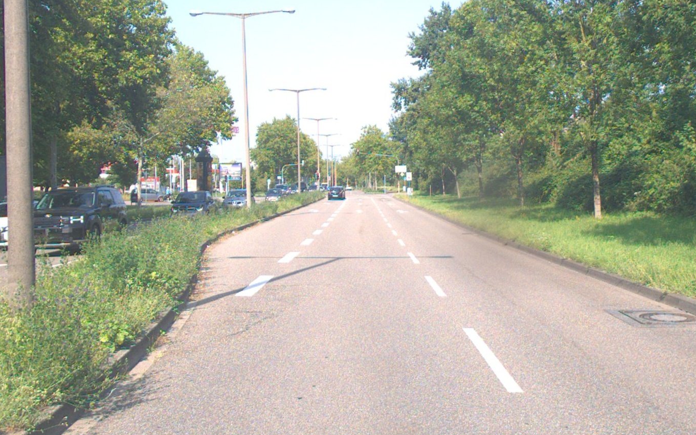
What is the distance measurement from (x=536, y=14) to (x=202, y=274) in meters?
18.9

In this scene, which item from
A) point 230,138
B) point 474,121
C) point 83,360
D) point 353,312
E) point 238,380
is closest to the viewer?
point 83,360

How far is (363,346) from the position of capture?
27.1ft

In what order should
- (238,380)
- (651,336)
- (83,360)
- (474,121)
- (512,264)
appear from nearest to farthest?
1. (83,360)
2. (238,380)
3. (651,336)
4. (512,264)
5. (474,121)

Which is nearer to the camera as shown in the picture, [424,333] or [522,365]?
[522,365]

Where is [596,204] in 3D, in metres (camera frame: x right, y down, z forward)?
(9.20, -0.43, 30.20)

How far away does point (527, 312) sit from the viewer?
34.2 ft

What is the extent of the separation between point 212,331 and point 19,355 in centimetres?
360

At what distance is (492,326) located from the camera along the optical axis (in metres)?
9.41

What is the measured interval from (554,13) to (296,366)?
77.5ft

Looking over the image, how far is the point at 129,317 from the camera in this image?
7794 millimetres

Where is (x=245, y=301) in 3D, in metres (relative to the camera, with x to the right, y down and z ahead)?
(-1.47, 1.14, 12.01)

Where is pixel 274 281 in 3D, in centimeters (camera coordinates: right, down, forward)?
(-125, 105, 1433)

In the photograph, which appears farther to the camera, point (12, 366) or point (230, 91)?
point (230, 91)

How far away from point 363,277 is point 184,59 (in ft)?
187

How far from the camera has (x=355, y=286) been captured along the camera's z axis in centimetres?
1363

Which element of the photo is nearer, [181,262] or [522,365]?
[522,365]

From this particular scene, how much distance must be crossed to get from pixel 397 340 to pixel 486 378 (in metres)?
1.76

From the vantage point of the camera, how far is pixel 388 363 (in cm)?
752

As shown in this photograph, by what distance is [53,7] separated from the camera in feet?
87.2

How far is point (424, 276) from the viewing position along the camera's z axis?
50.0ft

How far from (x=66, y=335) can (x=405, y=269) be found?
1176 centimetres

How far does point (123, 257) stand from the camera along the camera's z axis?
9804 millimetres
